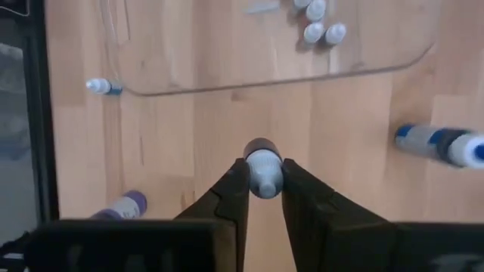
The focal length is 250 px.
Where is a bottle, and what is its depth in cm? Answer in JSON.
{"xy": [452, 146], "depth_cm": 20.5}
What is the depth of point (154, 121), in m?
0.297
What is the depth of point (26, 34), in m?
0.287
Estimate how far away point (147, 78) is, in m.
0.293
